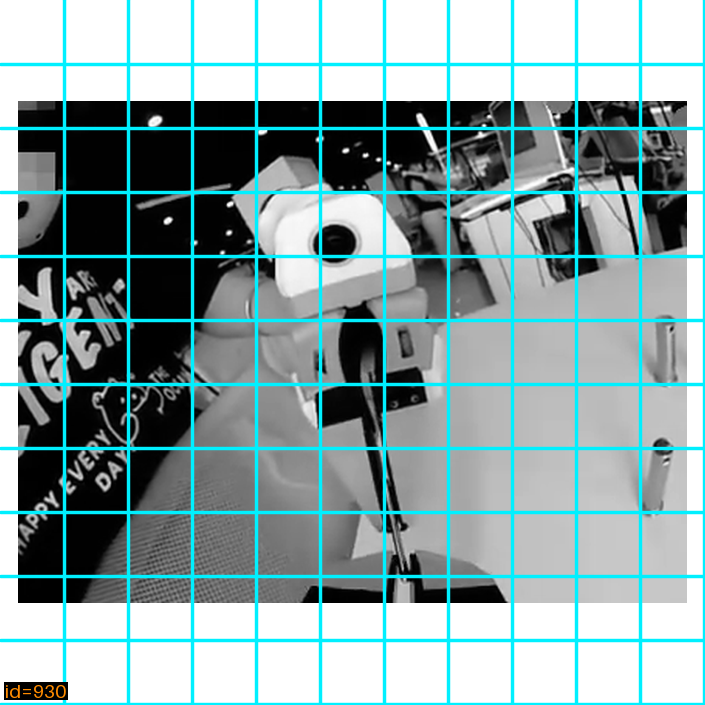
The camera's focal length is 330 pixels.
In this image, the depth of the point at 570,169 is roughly 0.443 metres.
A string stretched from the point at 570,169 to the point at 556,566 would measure 0.631 metres.
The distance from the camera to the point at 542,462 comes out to 0.218 metres.
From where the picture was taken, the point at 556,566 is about 0.141 metres away.
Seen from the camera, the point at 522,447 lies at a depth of 0.245 metres.
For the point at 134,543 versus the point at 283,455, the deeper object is the point at 283,455.
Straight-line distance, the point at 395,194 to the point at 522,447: 5.341 metres.
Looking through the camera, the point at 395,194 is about 4.860 metres away.
